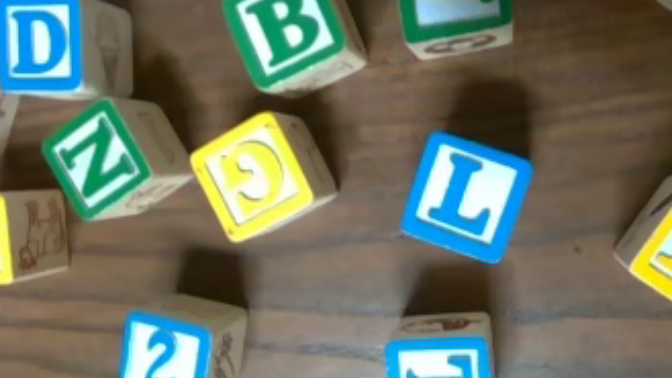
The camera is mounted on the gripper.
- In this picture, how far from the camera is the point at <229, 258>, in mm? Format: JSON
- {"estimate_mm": 235}
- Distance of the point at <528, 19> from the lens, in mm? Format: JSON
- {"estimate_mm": 207}
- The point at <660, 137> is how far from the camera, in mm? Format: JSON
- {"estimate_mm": 198}
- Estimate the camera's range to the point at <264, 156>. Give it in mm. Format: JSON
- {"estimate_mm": 198}
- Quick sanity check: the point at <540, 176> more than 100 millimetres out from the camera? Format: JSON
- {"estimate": true}
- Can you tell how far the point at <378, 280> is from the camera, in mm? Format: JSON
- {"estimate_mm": 221}
